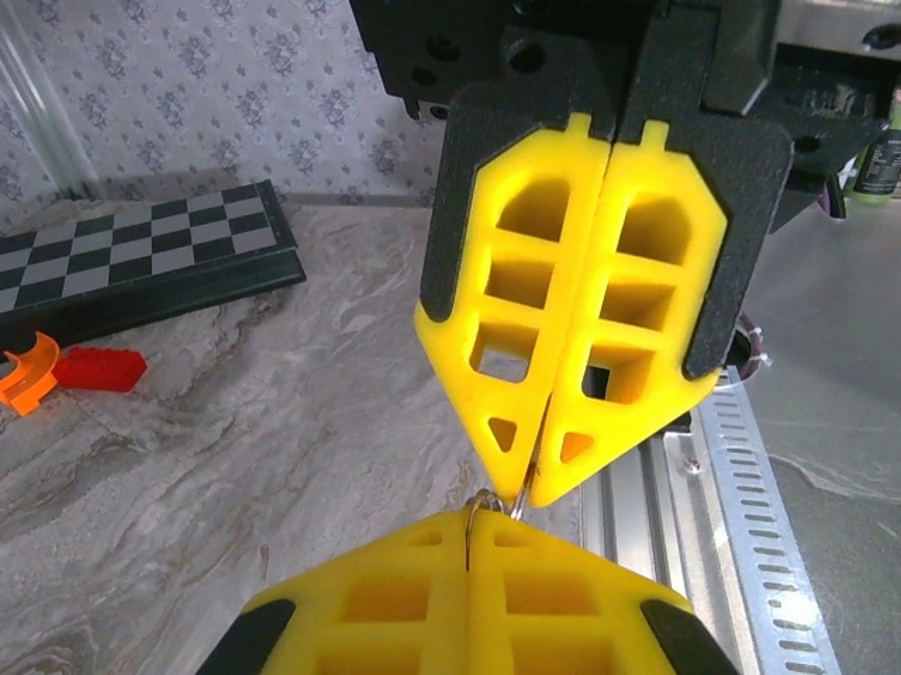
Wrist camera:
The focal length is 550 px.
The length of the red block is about 7 centimeters.
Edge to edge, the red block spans 3 centimeters.
